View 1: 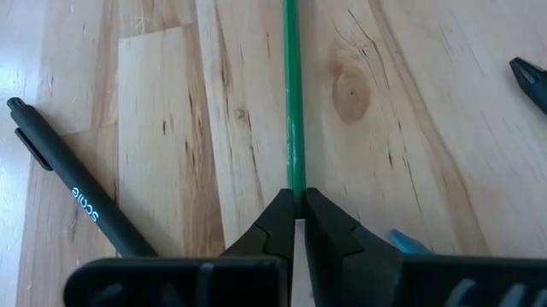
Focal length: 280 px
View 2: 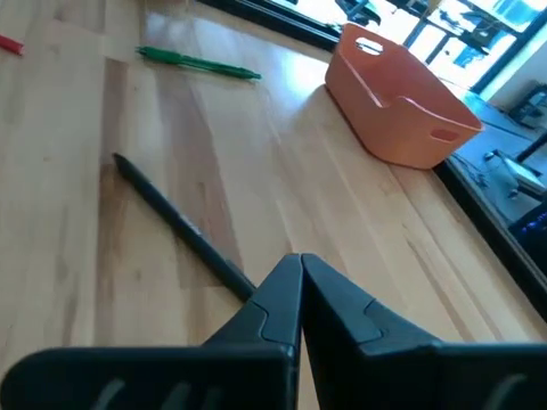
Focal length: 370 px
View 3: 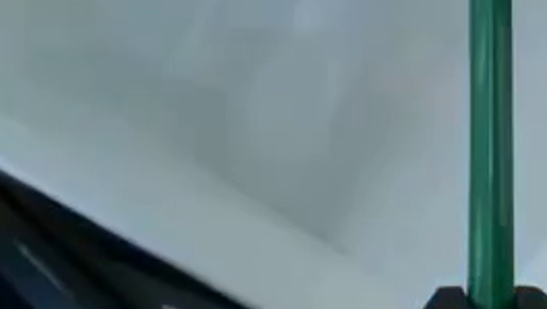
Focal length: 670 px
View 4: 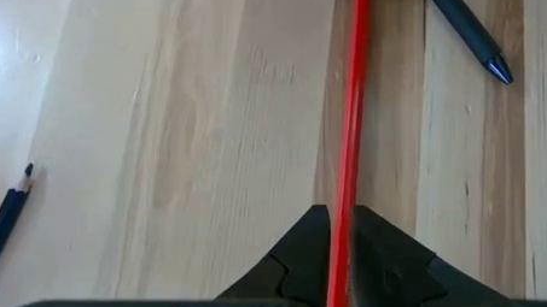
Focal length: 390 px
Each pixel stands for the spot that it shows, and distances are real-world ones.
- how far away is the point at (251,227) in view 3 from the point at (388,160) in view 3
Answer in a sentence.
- Measured point to point, the point at (388,160) in view 3 and the point at (251,227) in view 3 are 48 mm apart.
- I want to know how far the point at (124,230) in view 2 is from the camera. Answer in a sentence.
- Looking through the camera, the point at (124,230) in view 2 is about 214 mm away.
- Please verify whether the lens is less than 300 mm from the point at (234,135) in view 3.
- yes
